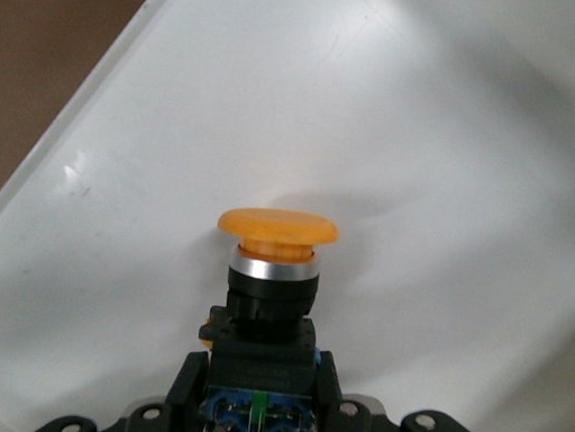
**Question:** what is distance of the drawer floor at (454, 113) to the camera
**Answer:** 159mm.

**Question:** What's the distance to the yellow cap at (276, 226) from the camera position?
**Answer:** That's 138mm.

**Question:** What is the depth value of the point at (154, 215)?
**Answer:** It's roughly 170mm from the lens.

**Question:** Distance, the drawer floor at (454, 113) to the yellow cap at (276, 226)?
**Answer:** About 80mm.

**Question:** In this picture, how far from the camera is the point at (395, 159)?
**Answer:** About 163mm.

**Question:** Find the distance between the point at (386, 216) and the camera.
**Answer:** 168mm or so.

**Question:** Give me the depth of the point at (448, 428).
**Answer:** That's 106mm.

